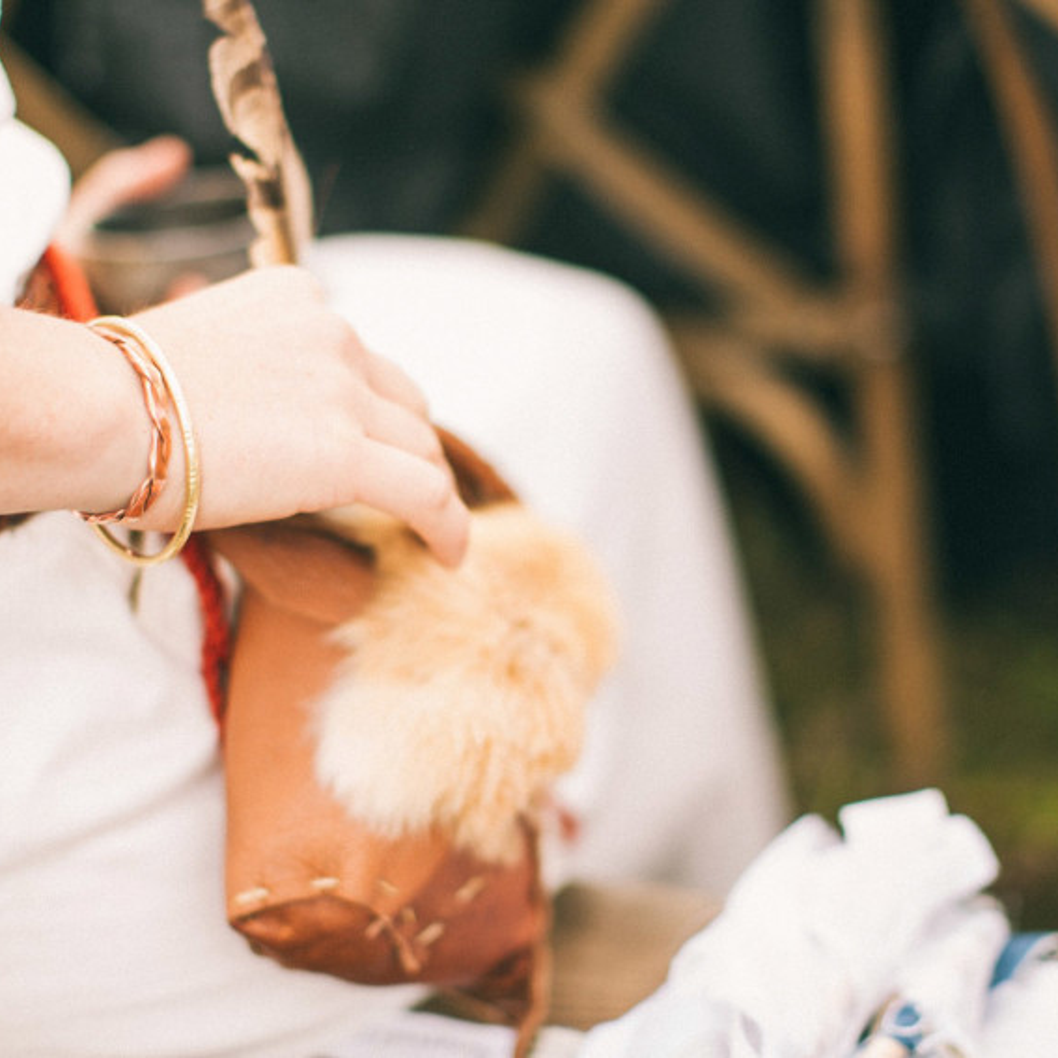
Q1. From the image, estimate how long the gold bangle bracelet at pixel (x=183, y=428) really is.
[A] 2.6 in
[B] 4.4 in
[C] 1.5 in
A1. [A] 2.6 in

Q2. How far does the camera sit from the gold bangle bracelet at pixel (x=183, y=428)?
[A] 4.1 in
[B] 11.7 in
[C] 6.9 in
[D] 19.7 in
A2. [D] 19.7 in

Q3. Estimate, in the real 3D scene, the distance from the stacked bangle bracelet at pixel (x=159, y=439) to the gold bangle bracelet at pixel (x=183, y=428). (Unit: inches)
A3. 0.3 in

Q4. Tell me how far into the scene the stacked bangle bracelet at pixel (x=159, y=439) sits, measured from the camera.
[A] 12.5 in
[B] 7.9 in
[C] 19.6 in
A4. [C] 19.6 in

Q5. How big is the stacked bangle bracelet at pixel (x=159, y=439) along its longest side?
[A] 2.6 in
[B] 1.3 in
A5. [A] 2.6 in

